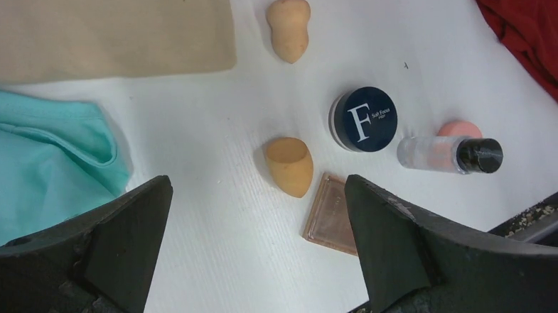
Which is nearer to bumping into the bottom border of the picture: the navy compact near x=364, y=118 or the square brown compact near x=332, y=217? The square brown compact
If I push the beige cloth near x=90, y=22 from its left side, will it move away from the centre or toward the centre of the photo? Toward the centre
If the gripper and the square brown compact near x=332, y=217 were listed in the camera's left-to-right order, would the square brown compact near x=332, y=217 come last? Yes
